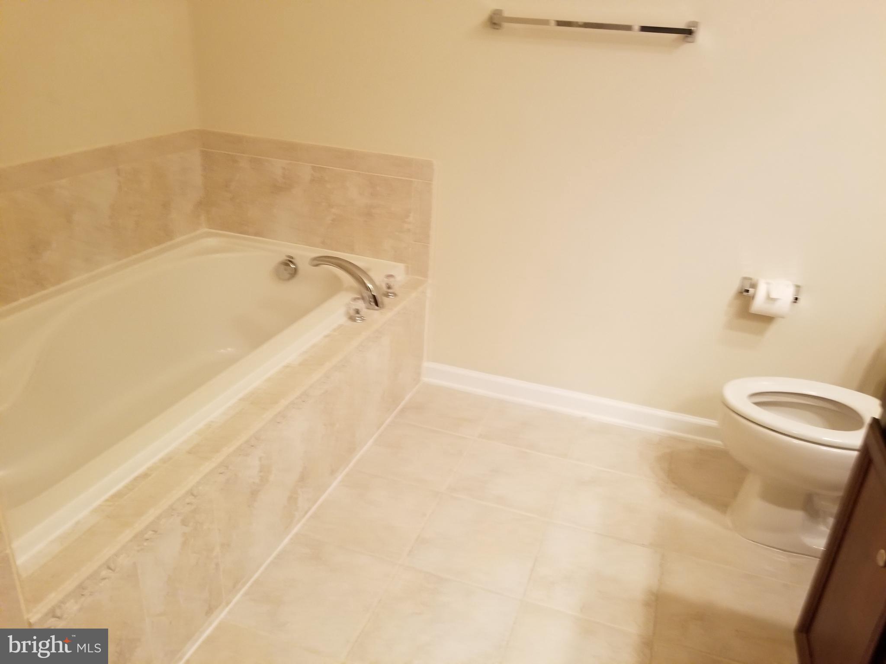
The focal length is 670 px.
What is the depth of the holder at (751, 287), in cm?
214.9
